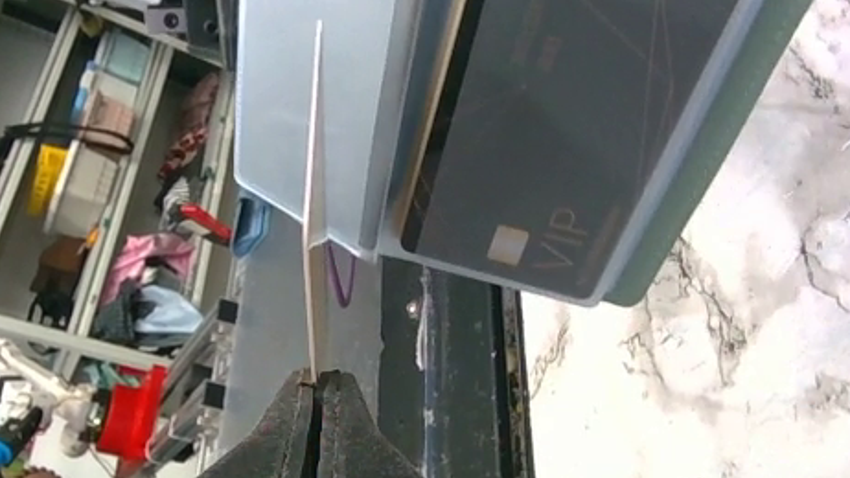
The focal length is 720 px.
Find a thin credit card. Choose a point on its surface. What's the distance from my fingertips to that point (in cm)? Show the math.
Where the fingertips would meet: pixel (328, 386), depth ≈ 14.9 cm
Thin credit card: pixel (585, 37), depth ≈ 14.9 cm
Ahead = object depth - fingertip depth = 14.9 - 14.9 = 0.0 cm
Right of the fingertips ≈ 5.3 cm
Down from the fingertips ≈ -7.2 cm
Total distance = √(ahead² + right² + down²) = √(0.0² + 5.3² + (-7.2)²) = 8.9 cm
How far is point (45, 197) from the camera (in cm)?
231.5
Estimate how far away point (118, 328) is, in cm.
215.9
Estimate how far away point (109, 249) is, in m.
2.315
